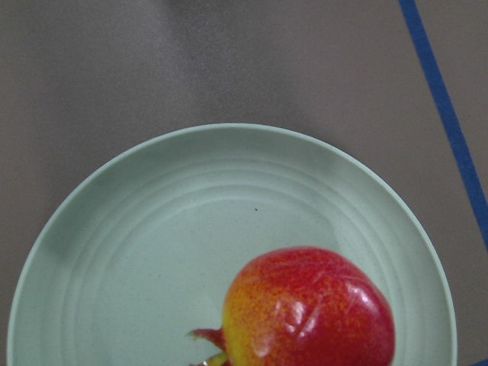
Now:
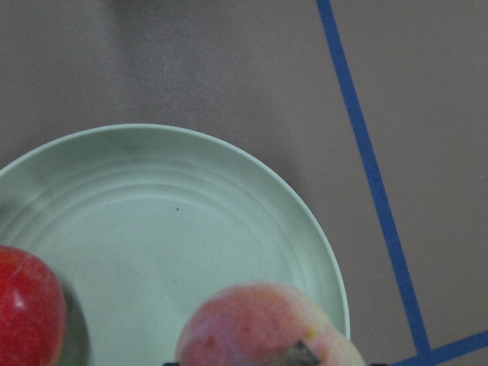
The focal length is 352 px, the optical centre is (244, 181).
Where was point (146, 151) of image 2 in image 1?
[219, 151]
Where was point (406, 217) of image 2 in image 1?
out of view
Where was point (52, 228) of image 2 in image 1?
[132, 238]
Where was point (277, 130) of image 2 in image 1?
[353, 115]
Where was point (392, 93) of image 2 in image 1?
[478, 62]
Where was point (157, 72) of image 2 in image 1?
[220, 64]
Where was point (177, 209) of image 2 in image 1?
[255, 209]
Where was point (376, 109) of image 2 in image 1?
[461, 82]
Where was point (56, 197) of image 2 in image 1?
[132, 206]
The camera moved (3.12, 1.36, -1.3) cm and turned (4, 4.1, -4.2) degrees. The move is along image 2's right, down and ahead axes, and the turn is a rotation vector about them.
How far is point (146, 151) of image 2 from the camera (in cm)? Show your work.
Same point in image 1: (219, 151)
Lens distortion: small
Corrected for the turn = (219, 151) rotated by (-4, -4.1, 4.2) degrees = (195, 173)
Shift in x = 195 - 146 = 49 px
Pixels from centre = 195 - 244 = -49 px
Depth = (focal length * move right - pixels from centre * move ahead) / shift = (352 * 3.12 - (-49) * (-1.3)) / 49 = (1098.24 - 63.7) / 49 = 1034.54 / 49 = 21.1 cm
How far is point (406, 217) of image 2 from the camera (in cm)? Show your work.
Same point in image 1: out of view, so can't triangulate
Estimated depth: about 23.8 cm
